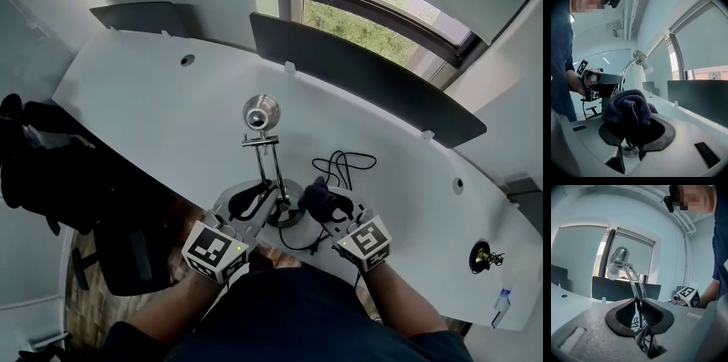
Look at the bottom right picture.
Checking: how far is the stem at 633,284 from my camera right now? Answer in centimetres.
Maybe 11.5 centimetres.
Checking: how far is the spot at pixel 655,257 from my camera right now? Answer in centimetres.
Maybe 85.6 centimetres.
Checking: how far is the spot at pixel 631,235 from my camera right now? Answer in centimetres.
Maybe 74.9 centimetres.
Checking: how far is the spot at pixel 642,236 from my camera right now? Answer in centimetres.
Maybe 79.8 centimetres.
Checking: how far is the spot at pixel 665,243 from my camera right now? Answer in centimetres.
Maybe 81.3 centimetres.
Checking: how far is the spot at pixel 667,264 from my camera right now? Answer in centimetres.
Maybe 84.1 centimetres.
